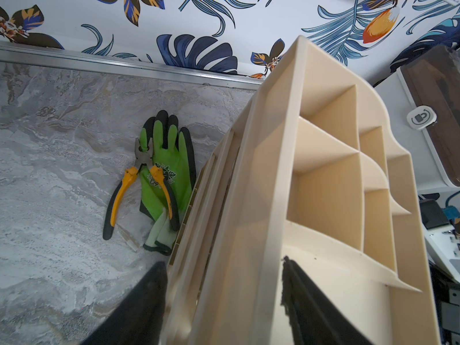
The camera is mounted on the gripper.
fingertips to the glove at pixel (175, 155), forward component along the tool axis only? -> About 26.1 centimeters.
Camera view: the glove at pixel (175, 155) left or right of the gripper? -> Left, no doubt.
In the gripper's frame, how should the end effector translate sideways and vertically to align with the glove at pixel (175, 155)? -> Go 9.3 centimeters to the left and 6.0 centimeters down.
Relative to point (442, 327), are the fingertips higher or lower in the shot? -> In the shot, the fingertips appear higher than point (442, 327).
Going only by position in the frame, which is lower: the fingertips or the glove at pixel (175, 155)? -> In the frame, the fingertips appear lower than the glove at pixel (175, 155).
